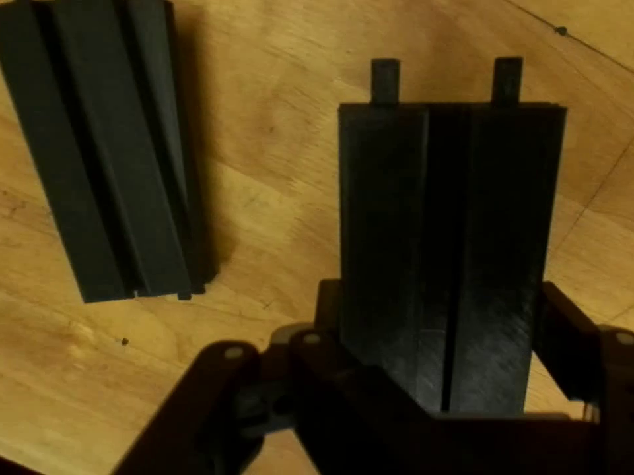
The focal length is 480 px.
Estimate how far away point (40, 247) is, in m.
0.325
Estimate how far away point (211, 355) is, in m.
0.111
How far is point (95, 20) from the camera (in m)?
0.224
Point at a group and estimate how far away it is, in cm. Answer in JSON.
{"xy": [107, 144], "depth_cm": 24.9}
